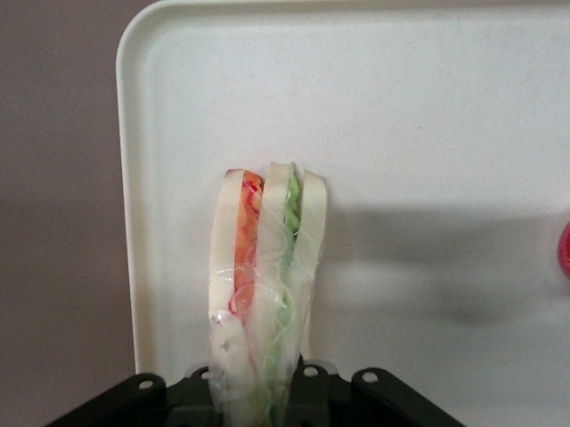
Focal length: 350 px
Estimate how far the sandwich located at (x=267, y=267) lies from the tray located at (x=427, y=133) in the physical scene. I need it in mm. Around 109 millimetres
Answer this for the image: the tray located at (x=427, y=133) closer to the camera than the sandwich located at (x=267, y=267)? No
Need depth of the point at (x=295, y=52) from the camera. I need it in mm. Around 175 millimetres
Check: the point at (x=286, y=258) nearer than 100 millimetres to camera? No
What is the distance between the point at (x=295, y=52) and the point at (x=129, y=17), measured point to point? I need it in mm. Around 93 millimetres
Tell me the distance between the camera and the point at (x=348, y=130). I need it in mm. Around 179 millimetres
